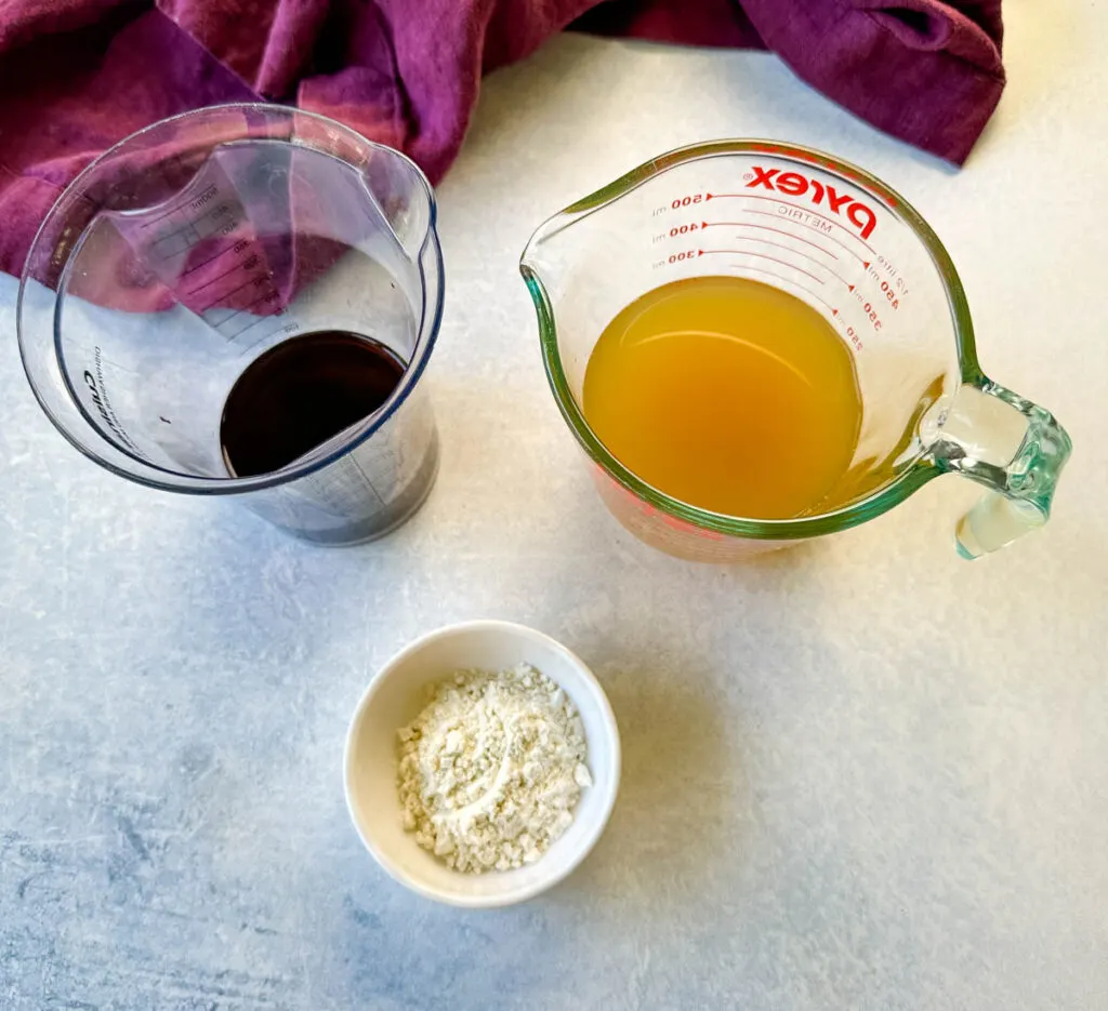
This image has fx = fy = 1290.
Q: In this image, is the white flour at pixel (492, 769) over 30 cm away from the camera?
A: Yes
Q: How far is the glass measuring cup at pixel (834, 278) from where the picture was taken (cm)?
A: 38.8 cm or so.
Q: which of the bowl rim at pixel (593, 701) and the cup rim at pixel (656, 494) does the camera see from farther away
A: The bowl rim sits farther back.
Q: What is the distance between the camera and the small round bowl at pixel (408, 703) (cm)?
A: Looks like 39.5 cm.
